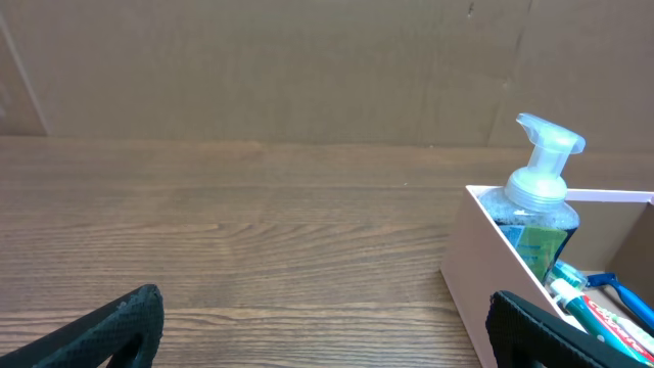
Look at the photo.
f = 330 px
Query: How far from the camera would you say point x=579, y=15 is, in inches? Number only.
Result: 21.2
Query: How much farther than the container wall @ x=480, y=271 is point x=541, y=43 from the camera, in inches? Number only.
Result: 11.4
Query: Kindly provide the distance between the brown cardboard backdrop @ x=255, y=61 and point x=184, y=248. (Unit: inches) Number only.
Result: 12.7
Query: Please identify which of the brown cardboard backdrop @ x=255, y=61 and point x=494, y=193 is nearest the camera.
Result: point x=494, y=193
Query: Depth estimate for point x=341, y=15, please. (Unit: inches) Number only.
Result: 20.0
Query: closer to camera: point x=184, y=248 or point x=266, y=107?
Result: point x=184, y=248
Query: From this vantage point, how far off is point x=42, y=228, in inches? Number only.
Result: 14.6
